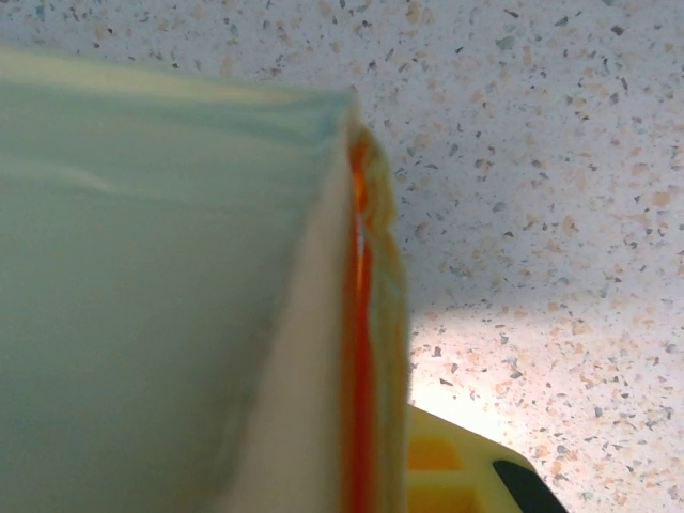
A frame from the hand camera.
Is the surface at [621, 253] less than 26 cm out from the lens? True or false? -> True.
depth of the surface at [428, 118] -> 11.6 cm.
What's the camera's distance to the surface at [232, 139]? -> 12.5 cm.
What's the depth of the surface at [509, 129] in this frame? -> 11.3 cm.
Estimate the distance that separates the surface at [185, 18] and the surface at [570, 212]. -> 12.2 cm.
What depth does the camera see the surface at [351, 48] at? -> 11.5 cm.
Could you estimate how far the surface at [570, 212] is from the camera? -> 11.5 cm.
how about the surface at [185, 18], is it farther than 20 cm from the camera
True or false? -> False.
